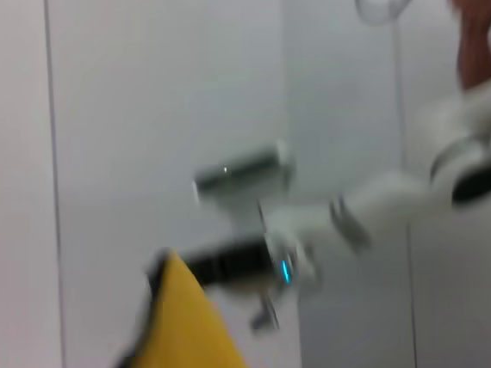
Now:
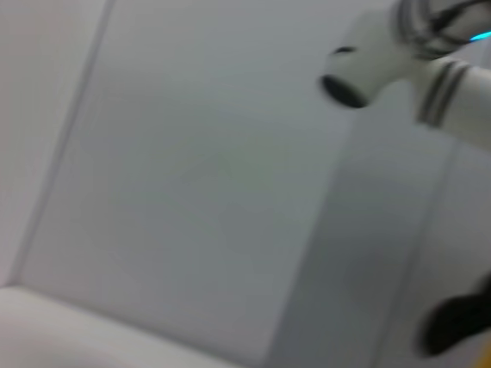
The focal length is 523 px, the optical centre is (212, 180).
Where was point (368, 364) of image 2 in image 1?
[407, 355]
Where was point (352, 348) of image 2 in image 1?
[388, 346]
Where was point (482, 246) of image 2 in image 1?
[464, 212]
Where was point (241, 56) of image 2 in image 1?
[185, 157]
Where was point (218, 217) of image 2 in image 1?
[216, 295]
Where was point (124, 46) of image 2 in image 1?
[88, 185]
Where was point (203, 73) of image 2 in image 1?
[160, 182]
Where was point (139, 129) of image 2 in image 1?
[125, 247]
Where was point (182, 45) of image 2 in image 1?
[134, 166]
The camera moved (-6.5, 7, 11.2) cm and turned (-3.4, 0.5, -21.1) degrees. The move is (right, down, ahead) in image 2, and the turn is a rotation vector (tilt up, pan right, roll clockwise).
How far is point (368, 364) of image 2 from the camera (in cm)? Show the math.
Match in image 1: (407, 355)
Lens distortion: small
Without the rotation = (407, 355) rotated by (3.4, -0.5, 21.1) degrees = (329, 377)
Parallax in x = 329 − 368 = -39 px
Pixels from centre = 329 − 212 = 117 px
Depth = (focal length × move right − pixels from centre × move ahead) ÷ parallax = (523 × (-6.5) − 117 × 11.2) ÷ (-39) = (-3399.5 − 1310.4) ÷ (-39) = -4709.9 ÷ (-39) = 120.8 cm
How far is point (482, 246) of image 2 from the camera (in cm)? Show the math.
Match in image 1: (464, 212)
Lens distortion: small
Without the rotation = (464, 212) rotated by (3.4, -0.5, 21.1) degrees = (434, 268)
Parallax in x = 434 − 482 = -48 px
Pixels from centre = 434 − 212 = 222 px
Depth = (focal length × move right − pixels from centre × move ahead) ÷ parallax = (523 × (-6.5) − 222 × 11.2) ÷ (-48) = (-3399.5 − 2486.4) ÷ (-48) = -5885.9 ÷ (-48) = 122.6 cm
